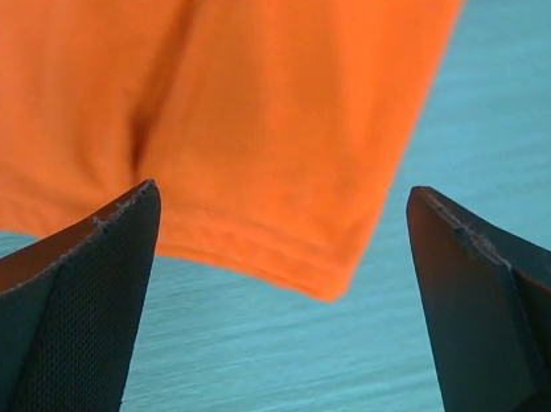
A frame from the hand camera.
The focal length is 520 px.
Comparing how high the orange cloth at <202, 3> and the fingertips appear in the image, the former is higher.
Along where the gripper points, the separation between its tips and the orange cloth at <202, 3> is 0.101 meters.
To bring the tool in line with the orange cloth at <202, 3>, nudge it left.
